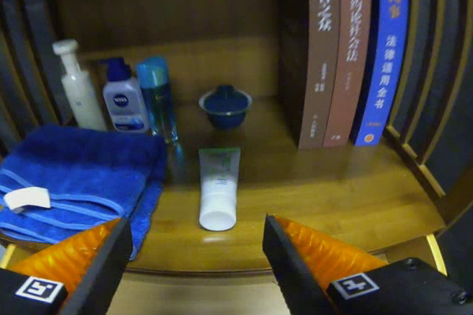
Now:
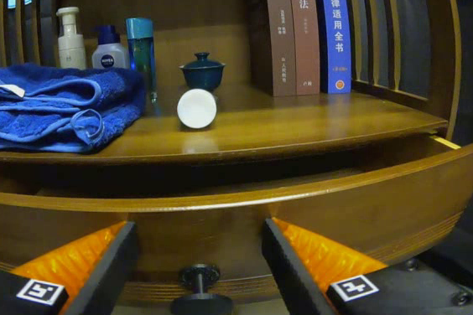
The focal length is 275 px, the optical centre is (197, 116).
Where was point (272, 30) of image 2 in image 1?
[308, 83]
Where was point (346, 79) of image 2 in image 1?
[377, 133]
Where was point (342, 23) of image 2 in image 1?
[391, 77]
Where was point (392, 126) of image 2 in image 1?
[392, 236]
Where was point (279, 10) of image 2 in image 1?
[321, 63]
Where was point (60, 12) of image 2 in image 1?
[59, 50]
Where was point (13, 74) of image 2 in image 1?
[30, 159]
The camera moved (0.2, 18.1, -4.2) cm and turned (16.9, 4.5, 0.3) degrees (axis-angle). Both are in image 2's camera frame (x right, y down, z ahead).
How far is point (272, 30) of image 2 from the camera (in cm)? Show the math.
In image 1: (308, 83)
Lens distortion: too large to triangulate
Estimated depth ~ 34.6 cm
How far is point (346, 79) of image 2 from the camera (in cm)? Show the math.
In image 1: (377, 133)
Lens distortion: too large to triangulate
Estimated depth ~ 35.7 cm
